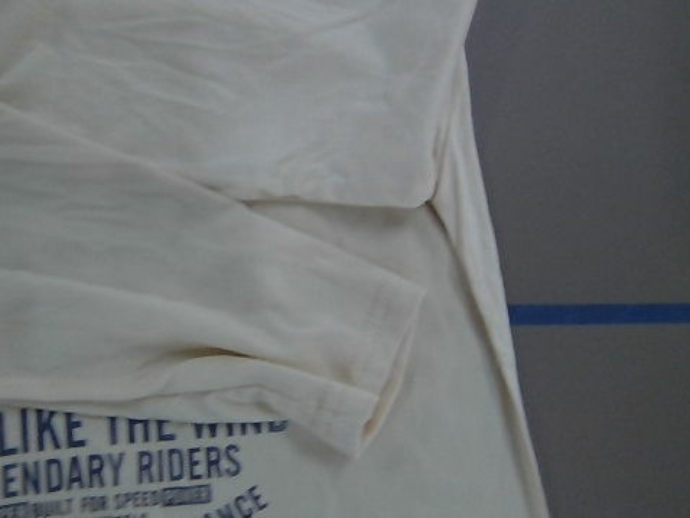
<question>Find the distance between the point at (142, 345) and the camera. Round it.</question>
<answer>around 27 cm</answer>
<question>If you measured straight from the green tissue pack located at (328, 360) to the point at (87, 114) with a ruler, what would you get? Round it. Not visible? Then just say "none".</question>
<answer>none</answer>
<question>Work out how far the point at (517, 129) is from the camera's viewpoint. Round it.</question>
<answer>around 33 cm</answer>
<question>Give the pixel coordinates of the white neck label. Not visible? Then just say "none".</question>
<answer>none</answer>
